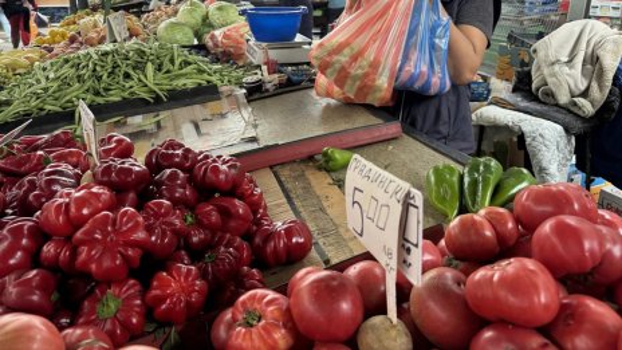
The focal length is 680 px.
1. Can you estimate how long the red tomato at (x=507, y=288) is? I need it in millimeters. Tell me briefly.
About 96mm.
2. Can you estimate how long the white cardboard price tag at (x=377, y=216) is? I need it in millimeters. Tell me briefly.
About 191mm.
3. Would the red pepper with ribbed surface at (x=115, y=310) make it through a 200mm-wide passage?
Yes.
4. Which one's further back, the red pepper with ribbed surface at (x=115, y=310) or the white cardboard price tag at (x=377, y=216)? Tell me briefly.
My answer is the red pepper with ribbed surface.
